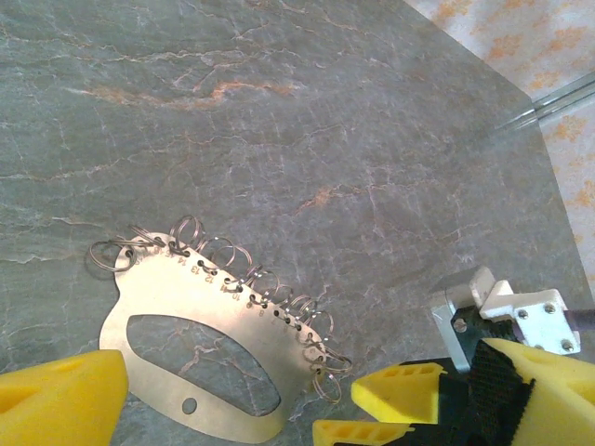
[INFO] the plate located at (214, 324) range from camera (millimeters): 216
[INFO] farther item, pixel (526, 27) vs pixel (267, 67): pixel (526, 27)
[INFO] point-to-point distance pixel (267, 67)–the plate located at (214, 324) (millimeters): 216
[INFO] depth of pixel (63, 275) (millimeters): 181
